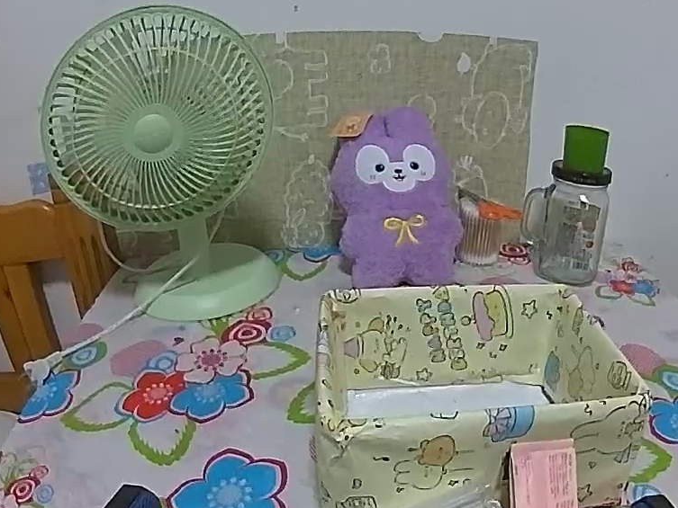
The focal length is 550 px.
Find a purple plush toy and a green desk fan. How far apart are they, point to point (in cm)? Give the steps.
Purple plush toy: at (390, 181), depth: about 59.8 cm
Green desk fan: at (159, 103), depth: about 40.8 cm
Gap in the image plane: about 19.5 cm
Depth gap = 59.8 - 40.8 = 19.0 cm
Distance = sqrt(gap in the image plane^2 + depth gap^2) = sqrt(19.5^2 + 19.0^2) = 27.2 cm
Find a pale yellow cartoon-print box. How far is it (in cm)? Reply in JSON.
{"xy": [450, 334], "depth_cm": 43.1}
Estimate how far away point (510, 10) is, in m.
0.595
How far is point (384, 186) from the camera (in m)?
0.597
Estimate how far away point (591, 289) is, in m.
0.636
